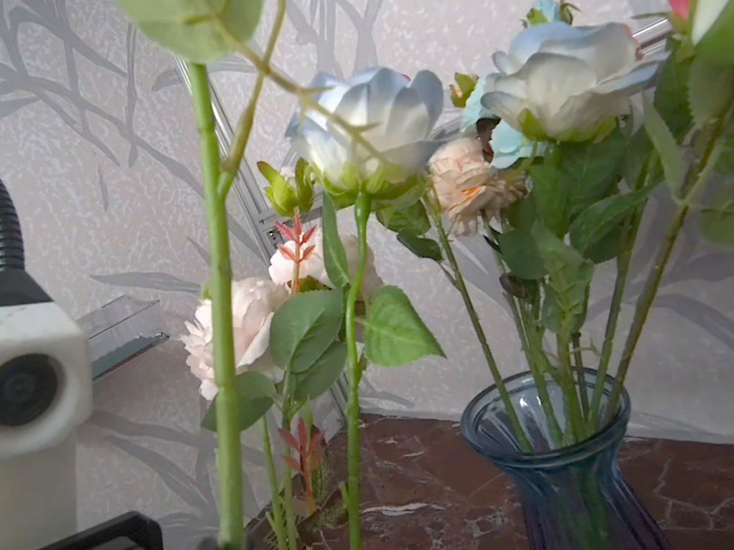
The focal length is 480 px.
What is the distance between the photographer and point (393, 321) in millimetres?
226

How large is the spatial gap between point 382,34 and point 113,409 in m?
0.635

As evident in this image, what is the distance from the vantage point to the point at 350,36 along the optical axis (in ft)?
2.266

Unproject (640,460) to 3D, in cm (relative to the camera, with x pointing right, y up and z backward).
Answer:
(28.1, -19.1, -63.4)

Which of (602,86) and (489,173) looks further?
(489,173)

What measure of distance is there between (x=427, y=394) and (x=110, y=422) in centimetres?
52.9

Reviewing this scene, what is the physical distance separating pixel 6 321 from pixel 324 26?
698 mm

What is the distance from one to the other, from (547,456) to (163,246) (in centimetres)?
64.7

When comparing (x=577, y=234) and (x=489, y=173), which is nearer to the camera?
(x=577, y=234)

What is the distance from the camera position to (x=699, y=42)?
214 millimetres

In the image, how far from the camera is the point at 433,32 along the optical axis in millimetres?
637

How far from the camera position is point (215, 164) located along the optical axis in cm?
9.1

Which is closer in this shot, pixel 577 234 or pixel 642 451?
pixel 577 234

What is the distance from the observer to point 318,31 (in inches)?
28.00

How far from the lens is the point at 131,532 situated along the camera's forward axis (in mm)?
148

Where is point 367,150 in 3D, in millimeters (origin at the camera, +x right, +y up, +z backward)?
(-3, 53, -232)

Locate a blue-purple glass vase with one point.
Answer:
(597, 520)

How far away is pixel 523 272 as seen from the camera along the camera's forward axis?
1.223ft
